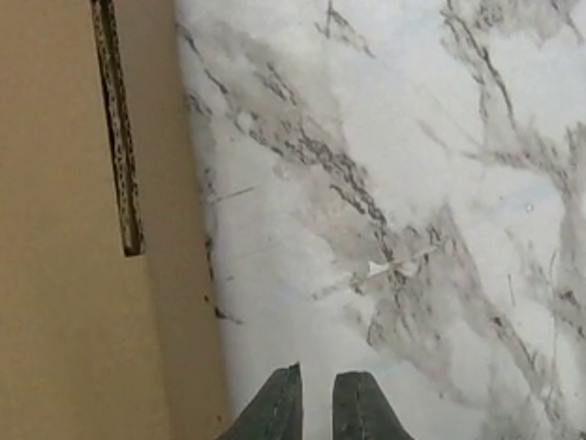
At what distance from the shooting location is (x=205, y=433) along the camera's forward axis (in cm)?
18.4

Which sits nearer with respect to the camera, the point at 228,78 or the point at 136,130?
the point at 136,130

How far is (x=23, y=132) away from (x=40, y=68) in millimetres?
15

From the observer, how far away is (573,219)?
0.704ft

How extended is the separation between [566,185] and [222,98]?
107mm

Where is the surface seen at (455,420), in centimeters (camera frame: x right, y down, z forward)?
(4.7, 5.8, 20.9)

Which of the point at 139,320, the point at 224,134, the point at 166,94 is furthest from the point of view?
the point at 224,134

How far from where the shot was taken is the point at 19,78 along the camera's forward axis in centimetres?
17.4

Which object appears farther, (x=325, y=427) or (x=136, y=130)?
(x=325, y=427)

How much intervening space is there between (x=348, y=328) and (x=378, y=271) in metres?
0.019

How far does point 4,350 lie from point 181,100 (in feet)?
0.304

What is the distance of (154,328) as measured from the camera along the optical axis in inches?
6.44

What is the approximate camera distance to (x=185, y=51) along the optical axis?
235mm

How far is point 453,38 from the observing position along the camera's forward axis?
0.227 metres

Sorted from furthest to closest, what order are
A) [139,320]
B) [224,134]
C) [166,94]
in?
[224,134]
[166,94]
[139,320]

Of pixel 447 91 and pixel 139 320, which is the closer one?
pixel 139 320

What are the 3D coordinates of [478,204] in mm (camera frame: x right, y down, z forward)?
(55, -5, 218)

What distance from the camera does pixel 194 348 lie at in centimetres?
18.9

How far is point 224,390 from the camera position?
0.695 feet

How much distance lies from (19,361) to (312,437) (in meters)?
0.087

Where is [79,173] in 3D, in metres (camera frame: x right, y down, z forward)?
(-0.047, -0.010, 0.170)

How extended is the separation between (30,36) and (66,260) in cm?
5.1

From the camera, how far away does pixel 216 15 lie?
0.236m
